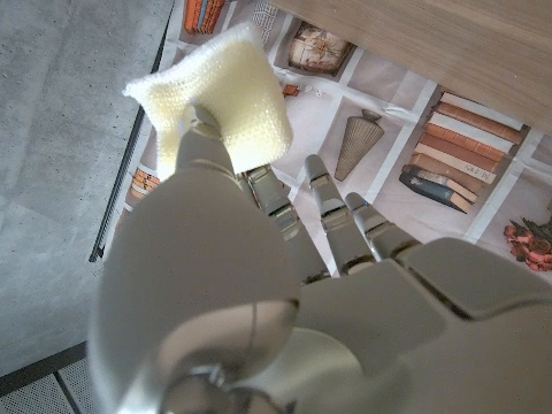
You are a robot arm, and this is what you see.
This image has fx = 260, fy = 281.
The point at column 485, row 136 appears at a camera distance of 413 millimetres.
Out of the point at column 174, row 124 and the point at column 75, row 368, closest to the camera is the point at column 174, row 124.
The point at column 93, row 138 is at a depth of 830 millimetres.
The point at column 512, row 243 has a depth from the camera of 390 millimetres.
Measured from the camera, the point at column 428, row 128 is 450 millimetres away.
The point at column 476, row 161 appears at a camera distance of 416 millimetres.
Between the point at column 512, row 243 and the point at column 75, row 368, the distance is 1646 millimetres.
